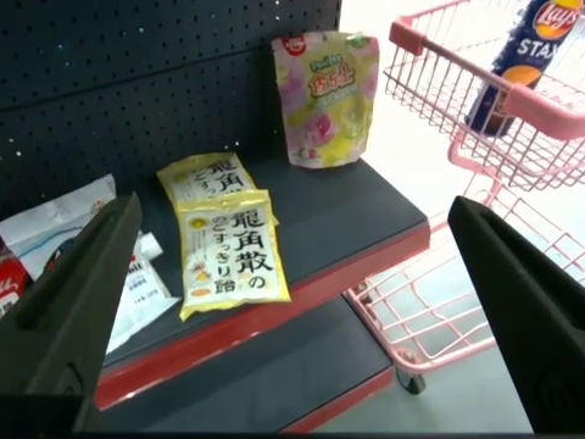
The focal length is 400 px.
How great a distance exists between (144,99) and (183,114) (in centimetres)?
6.3

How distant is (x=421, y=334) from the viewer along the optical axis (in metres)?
1.007

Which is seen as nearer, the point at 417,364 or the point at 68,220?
the point at 68,220

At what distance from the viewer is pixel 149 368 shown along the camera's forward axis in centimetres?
43.5

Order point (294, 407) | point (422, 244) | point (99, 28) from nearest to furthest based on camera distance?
1. point (99, 28)
2. point (422, 244)
3. point (294, 407)

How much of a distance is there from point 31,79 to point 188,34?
0.202 m

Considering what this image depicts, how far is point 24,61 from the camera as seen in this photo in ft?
1.465

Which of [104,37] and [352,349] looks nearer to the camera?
[104,37]

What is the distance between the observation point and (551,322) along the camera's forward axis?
0.275 ft

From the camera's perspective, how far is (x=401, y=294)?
1.104 meters

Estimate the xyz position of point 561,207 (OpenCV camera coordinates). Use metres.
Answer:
(0.943, -0.040, 1.466)

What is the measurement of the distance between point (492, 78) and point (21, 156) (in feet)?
1.939

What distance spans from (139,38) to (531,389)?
54.6 centimetres

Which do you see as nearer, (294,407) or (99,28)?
(99,28)

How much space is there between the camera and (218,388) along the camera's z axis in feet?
2.558

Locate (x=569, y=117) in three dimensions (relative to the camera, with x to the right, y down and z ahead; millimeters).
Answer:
(273, -100, 413)

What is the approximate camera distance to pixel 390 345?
33.53 inches

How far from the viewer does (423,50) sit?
0.553 metres

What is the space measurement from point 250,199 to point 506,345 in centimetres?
49.3

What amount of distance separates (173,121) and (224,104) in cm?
8.4

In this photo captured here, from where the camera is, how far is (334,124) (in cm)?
62.9

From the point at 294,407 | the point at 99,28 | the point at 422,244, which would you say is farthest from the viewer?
the point at 294,407

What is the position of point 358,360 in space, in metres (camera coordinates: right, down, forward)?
(0.138, 0.296, 0.843)
